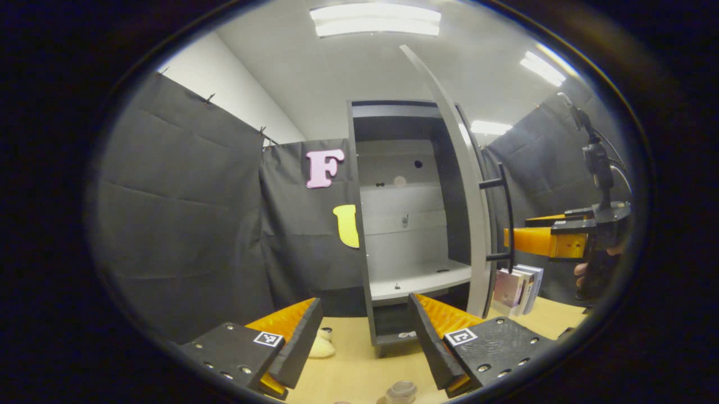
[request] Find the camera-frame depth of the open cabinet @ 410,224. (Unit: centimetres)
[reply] It's about 74.0 cm away.
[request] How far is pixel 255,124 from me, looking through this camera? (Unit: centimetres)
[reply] Roughly 150.7 cm from the viewpoint.
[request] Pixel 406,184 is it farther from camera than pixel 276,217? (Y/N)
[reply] N
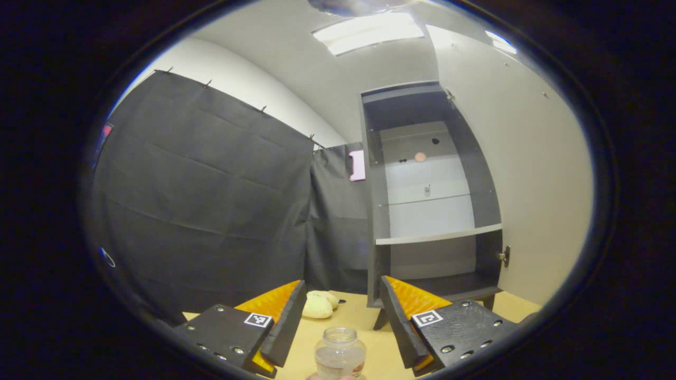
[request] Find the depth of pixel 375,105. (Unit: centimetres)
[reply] It's about 62.1 cm away.
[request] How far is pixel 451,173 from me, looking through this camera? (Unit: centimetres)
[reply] Roughly 63.6 cm from the viewpoint.
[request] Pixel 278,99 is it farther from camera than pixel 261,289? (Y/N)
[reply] Y
